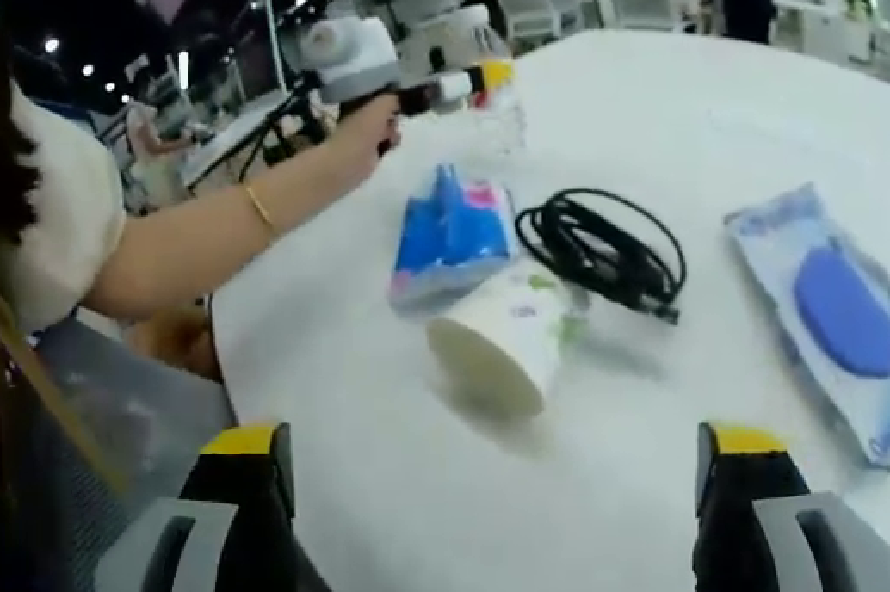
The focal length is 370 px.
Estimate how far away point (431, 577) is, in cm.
13.1
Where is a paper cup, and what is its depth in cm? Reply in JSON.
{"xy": [496, 343], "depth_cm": 15.2}
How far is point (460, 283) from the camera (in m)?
0.26
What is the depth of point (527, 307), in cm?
16.9
